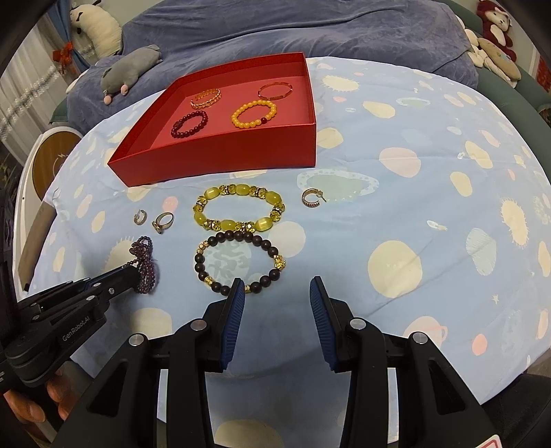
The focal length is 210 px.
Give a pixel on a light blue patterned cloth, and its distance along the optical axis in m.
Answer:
[430, 172], 0.174 m

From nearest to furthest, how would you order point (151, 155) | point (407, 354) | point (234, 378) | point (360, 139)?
1. point (407, 354)
2. point (234, 378)
3. point (151, 155)
4. point (360, 139)

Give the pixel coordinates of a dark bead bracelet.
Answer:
(241,264)

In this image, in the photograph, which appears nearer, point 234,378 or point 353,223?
point 234,378

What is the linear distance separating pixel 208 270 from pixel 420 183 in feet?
0.686

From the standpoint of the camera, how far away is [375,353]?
6.0 cm

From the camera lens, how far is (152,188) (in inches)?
8.60

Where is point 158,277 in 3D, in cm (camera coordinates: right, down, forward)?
(-10.6, 4.1, 16.8)

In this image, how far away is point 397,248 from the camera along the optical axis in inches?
5.81

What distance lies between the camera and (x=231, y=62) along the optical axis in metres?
0.279

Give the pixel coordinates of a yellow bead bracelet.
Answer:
(239,207)

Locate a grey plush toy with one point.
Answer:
(129, 71)

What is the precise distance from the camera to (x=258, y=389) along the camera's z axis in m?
0.116

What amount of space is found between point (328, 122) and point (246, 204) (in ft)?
0.468

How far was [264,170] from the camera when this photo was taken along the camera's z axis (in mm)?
202

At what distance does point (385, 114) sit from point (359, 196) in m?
0.155

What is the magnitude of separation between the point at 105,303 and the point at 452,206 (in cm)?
31.2

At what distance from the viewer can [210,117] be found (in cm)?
27.3

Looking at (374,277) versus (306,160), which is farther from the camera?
(306,160)

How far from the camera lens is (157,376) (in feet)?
0.198

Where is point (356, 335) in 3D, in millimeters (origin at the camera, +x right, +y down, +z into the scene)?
(30, 39, 71)
